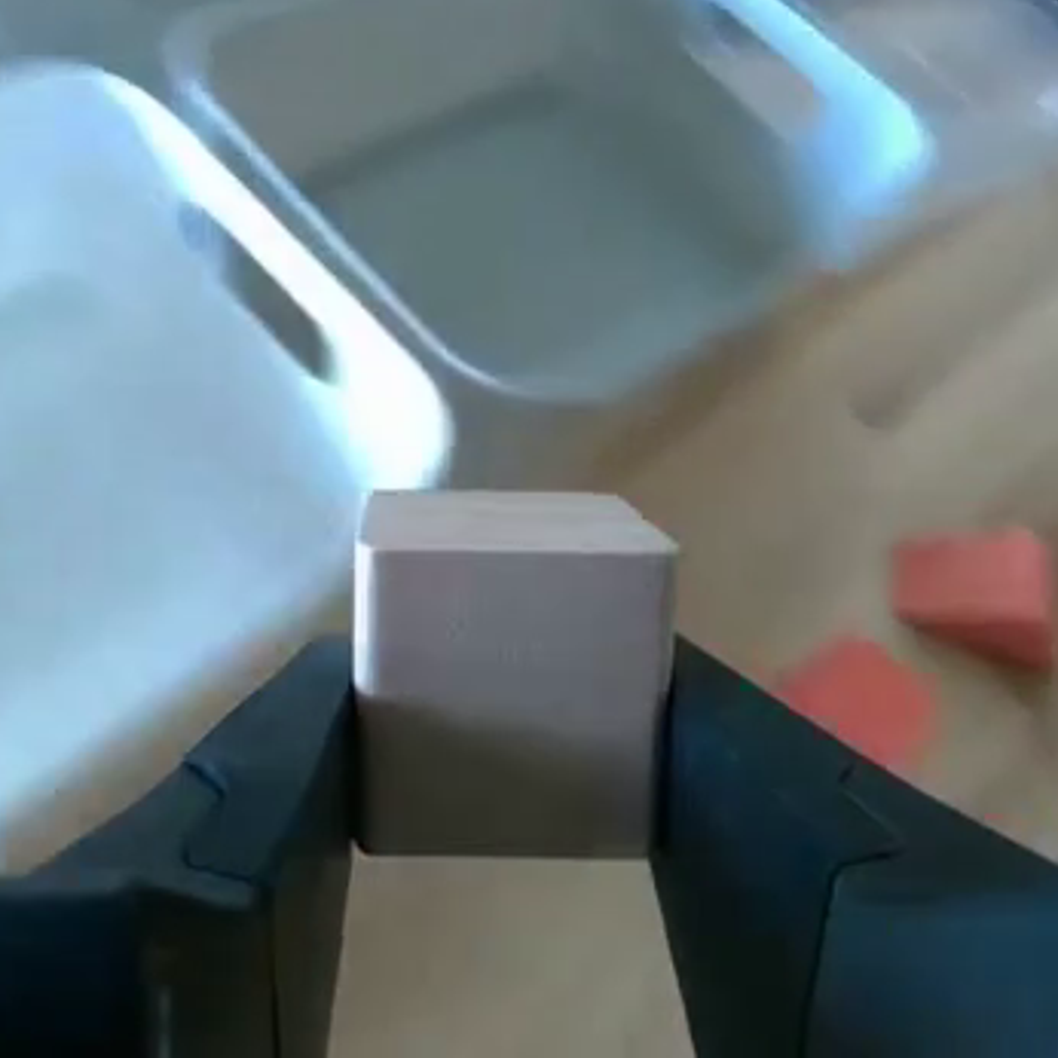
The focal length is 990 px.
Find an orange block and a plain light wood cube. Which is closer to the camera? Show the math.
Orange block: pixel (970, 579), depth ≈ 30.4 cm
Plain light wood cube: pixel (515, 582), depth ≈ 8.5 cm
Compare the depths: 8.5 < 30.4
Closer to the camera: plain light wood cube
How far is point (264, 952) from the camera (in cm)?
6.5
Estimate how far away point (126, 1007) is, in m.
0.040
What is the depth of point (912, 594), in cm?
31.1
